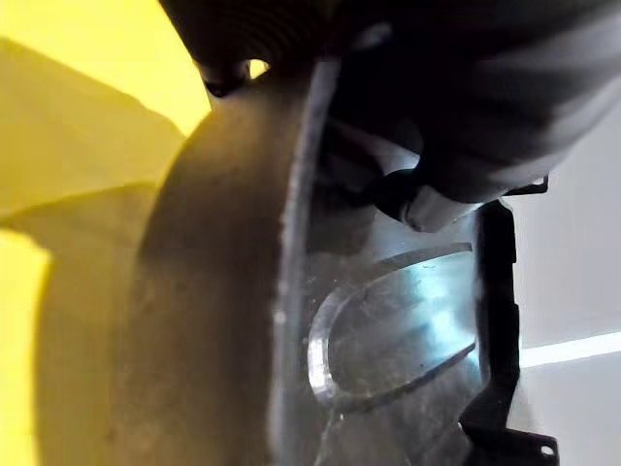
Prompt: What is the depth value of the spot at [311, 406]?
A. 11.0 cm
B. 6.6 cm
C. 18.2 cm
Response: A.

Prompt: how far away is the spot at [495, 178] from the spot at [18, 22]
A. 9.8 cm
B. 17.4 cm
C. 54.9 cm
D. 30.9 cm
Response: B.

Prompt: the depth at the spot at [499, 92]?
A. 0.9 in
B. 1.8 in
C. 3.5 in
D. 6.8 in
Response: B.

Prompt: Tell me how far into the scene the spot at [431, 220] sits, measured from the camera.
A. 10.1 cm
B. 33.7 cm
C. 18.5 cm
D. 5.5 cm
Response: A.

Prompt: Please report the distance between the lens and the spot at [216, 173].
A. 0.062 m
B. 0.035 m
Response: A.

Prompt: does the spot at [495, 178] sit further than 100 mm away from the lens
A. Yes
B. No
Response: B.

